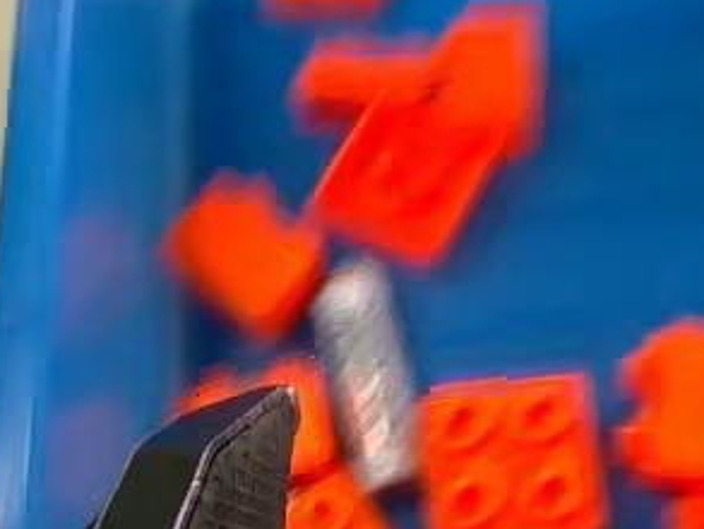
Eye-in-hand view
Does the battery at (364, 357) fit in 40 millimeters of space side to side? yes
